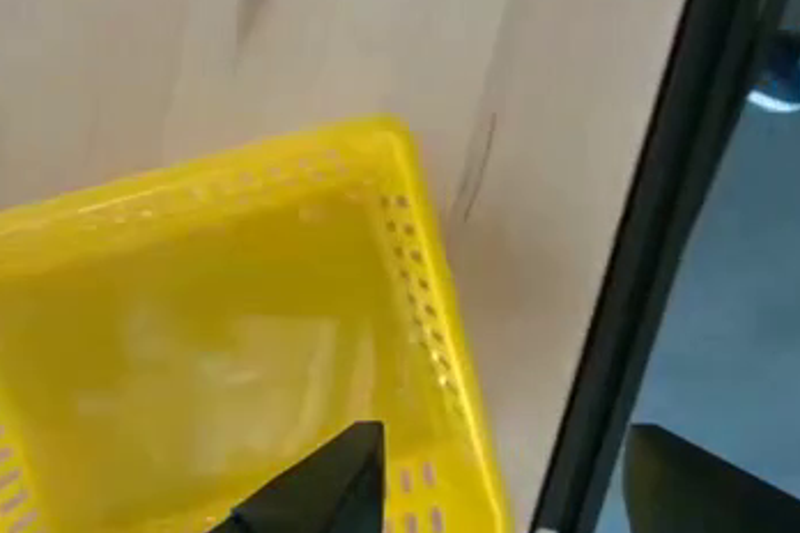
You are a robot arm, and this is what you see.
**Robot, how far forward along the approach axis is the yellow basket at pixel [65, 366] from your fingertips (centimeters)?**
11.2

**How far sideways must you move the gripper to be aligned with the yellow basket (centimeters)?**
left by 12.8

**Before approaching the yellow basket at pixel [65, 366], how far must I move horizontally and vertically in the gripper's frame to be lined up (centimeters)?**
left by 12.8; down by 3.2

